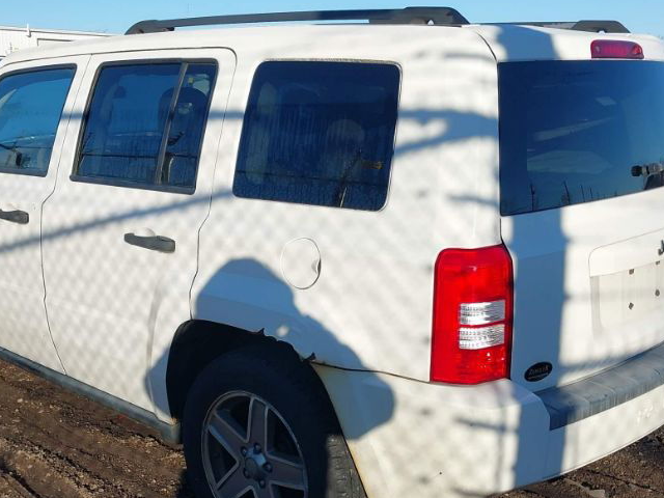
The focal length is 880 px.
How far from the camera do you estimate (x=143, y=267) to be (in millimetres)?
3520

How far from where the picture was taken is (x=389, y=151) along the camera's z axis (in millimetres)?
2824

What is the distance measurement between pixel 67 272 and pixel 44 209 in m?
0.33

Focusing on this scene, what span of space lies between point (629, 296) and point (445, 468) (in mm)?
963

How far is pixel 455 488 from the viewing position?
2.79 meters

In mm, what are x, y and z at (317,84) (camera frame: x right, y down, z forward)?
(-50, -568, 3091)

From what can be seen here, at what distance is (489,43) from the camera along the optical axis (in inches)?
112

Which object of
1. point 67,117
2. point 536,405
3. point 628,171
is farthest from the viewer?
point 67,117

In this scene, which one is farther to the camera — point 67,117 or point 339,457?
point 67,117

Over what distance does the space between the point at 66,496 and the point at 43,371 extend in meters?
0.69

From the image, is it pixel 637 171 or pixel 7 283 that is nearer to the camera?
pixel 637 171

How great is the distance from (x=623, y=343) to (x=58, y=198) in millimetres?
2445

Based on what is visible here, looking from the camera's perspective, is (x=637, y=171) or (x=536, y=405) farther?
(x=637, y=171)

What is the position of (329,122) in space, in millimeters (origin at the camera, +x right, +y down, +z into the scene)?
(-10, -427, 3027)

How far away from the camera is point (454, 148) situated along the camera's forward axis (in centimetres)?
272

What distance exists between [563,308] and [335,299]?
744 mm

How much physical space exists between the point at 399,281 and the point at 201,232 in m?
0.90

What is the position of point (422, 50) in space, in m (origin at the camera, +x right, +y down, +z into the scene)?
(0.29, -0.63, 2.85)

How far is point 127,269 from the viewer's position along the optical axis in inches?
141

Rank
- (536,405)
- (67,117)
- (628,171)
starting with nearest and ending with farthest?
(536,405)
(628,171)
(67,117)

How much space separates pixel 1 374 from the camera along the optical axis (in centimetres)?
547

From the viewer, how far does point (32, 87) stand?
4381mm

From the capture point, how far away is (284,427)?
10.6ft
